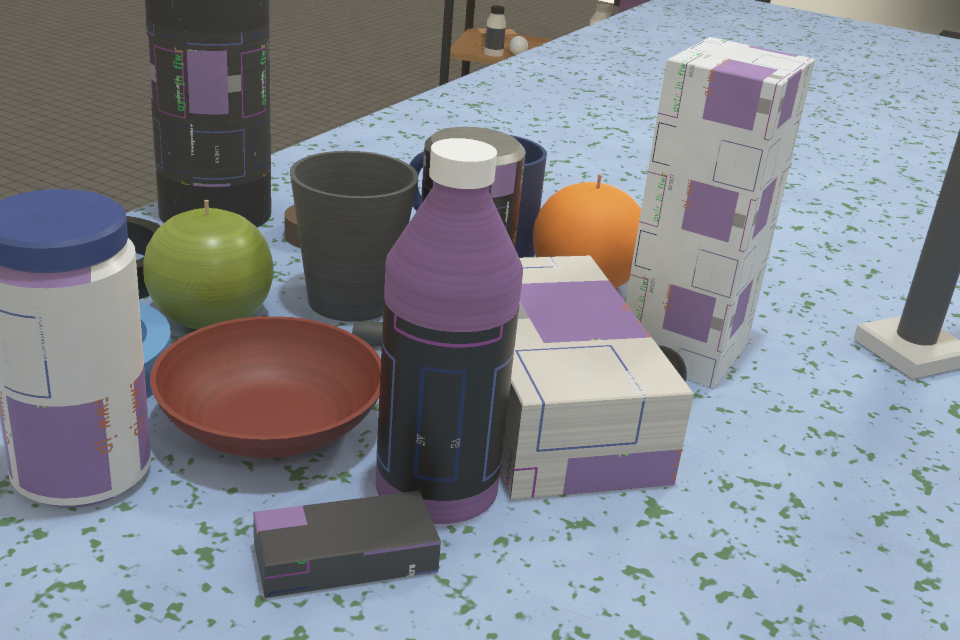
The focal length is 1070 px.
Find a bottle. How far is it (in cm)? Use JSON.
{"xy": [449, 340], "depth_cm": 49.6}
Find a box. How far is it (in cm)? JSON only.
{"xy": [344, 543], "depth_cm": 49.9}
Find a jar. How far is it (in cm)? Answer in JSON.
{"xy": [70, 349], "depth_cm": 48.8}
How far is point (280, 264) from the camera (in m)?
0.79
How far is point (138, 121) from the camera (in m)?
3.22
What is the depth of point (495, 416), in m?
0.53
